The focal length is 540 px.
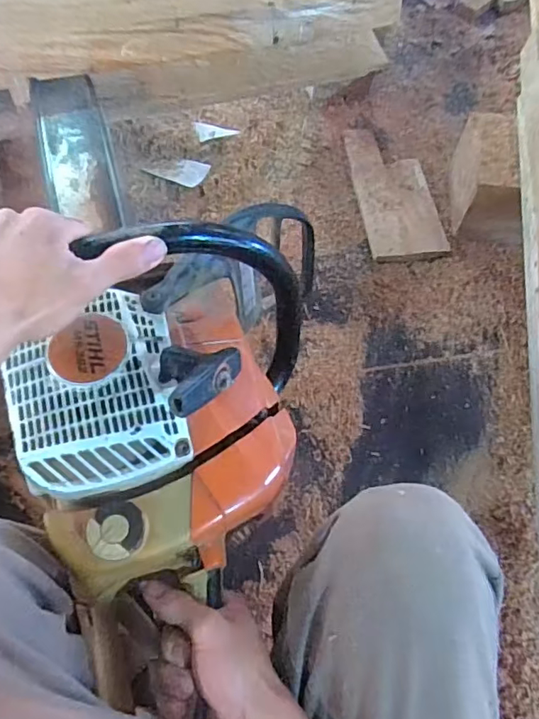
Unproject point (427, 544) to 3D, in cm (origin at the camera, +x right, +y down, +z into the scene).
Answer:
(10.8, 12.7, 36.6)

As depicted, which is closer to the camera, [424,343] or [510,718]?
[510,718]

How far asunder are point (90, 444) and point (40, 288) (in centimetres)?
12.1

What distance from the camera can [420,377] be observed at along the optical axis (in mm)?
948

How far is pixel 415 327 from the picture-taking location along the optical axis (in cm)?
98.6

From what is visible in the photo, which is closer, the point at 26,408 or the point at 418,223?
the point at 26,408

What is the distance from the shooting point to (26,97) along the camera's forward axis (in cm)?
80.7

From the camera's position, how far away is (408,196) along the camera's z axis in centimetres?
109.1

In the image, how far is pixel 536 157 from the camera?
0.88 metres

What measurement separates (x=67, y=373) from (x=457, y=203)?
0.90 metres

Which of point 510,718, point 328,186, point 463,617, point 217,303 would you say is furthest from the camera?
point 328,186

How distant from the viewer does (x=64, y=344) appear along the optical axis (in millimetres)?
424

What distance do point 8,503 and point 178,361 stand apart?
561 millimetres

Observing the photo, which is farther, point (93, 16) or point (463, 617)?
point (93, 16)

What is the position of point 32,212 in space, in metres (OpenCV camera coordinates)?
(-0.164, -0.102, 0.371)

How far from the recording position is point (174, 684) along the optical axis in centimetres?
39.7

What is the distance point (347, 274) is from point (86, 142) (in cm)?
51.0

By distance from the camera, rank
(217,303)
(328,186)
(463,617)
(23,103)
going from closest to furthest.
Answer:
(463,617) < (217,303) < (23,103) < (328,186)

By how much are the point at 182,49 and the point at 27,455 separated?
0.70 m

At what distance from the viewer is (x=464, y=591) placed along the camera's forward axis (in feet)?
1.19

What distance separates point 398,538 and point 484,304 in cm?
75.0

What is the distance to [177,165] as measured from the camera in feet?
3.61

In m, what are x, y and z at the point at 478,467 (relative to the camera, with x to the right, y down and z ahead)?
(0.343, 0.178, 0.880)
